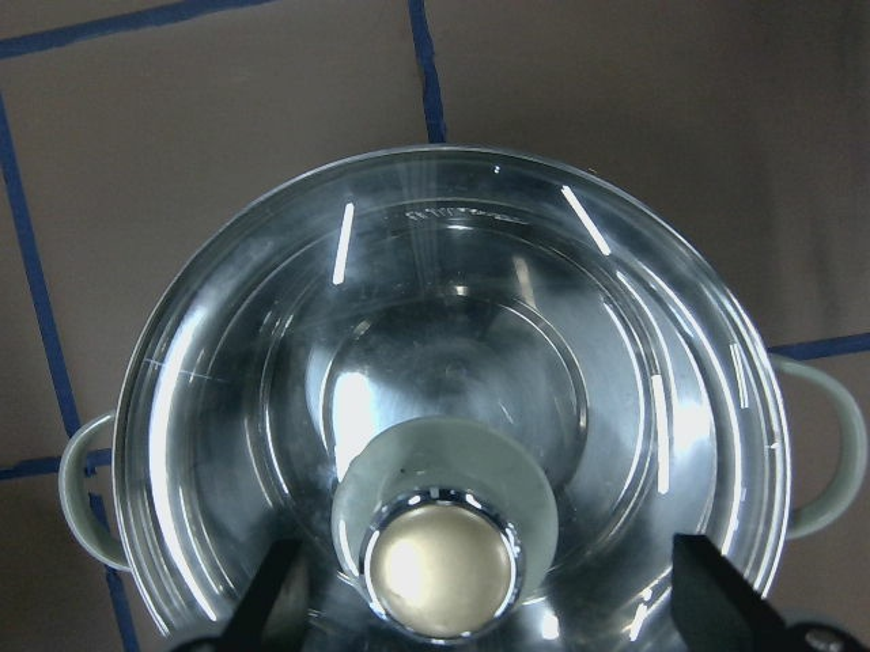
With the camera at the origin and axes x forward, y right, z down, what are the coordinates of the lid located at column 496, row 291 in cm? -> (30.8, 2.9, -1.7)
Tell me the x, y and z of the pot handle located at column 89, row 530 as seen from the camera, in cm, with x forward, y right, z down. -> (25.6, -14.2, 8.3)
